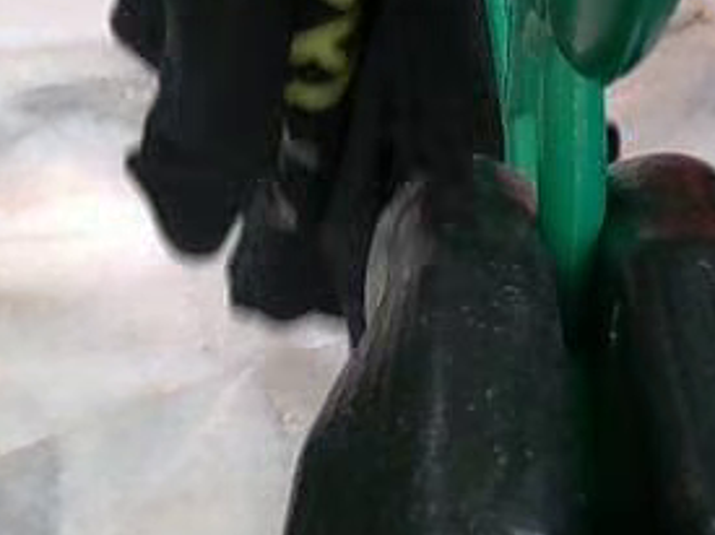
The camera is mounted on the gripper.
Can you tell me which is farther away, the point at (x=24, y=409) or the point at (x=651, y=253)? The point at (x=24, y=409)
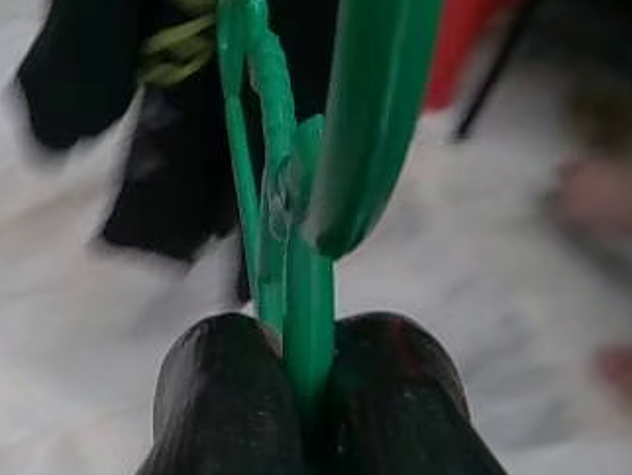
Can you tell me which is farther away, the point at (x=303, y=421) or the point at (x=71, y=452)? The point at (x=71, y=452)
